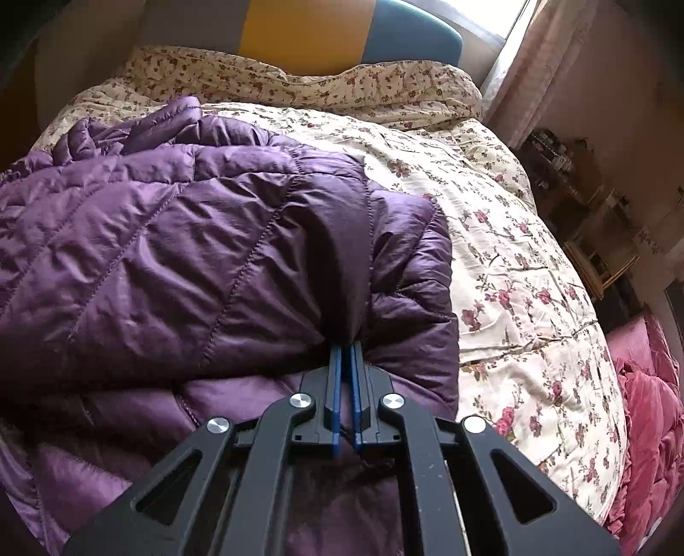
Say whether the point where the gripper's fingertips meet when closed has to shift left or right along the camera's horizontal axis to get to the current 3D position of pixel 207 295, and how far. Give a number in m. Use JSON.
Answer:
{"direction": "left", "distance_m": 0.055}

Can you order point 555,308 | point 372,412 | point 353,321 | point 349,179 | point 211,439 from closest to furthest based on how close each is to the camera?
point 211,439, point 372,412, point 353,321, point 349,179, point 555,308

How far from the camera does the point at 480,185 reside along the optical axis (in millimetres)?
327

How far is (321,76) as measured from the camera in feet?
1.94

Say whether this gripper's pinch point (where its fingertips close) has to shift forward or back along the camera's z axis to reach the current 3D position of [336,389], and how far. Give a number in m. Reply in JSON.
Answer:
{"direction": "back", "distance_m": 0.043}

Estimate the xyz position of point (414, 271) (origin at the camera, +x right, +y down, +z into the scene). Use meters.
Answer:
(0.040, -0.008, 0.142)

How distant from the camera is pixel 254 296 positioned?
0.10 metres

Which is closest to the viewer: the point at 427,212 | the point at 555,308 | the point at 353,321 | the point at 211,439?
the point at 211,439

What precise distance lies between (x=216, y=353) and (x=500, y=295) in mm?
220

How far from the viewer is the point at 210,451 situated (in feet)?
0.17

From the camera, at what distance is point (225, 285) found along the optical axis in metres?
0.10

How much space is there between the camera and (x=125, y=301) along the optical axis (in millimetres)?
78

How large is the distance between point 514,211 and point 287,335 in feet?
1.22

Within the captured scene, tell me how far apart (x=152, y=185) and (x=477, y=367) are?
9.11 inches

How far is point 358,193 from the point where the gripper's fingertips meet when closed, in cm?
8.4

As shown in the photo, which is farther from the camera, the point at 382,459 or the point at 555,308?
the point at 555,308

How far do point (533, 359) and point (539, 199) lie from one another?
1387 mm

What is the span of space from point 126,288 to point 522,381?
0.25 meters

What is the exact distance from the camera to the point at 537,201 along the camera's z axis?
42.82 inches

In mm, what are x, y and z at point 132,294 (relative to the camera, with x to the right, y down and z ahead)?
(-84, 4, 80)

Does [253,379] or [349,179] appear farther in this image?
[349,179]

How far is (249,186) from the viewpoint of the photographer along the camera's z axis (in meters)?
0.12

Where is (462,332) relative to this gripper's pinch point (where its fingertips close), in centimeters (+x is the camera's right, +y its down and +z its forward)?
(8.1, -0.4, 3.7)

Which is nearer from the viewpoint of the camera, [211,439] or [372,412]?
[211,439]

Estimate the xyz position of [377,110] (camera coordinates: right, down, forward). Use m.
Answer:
(0.109, -0.550, 0.687)

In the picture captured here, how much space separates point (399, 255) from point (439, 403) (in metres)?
0.08

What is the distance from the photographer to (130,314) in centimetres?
7.7
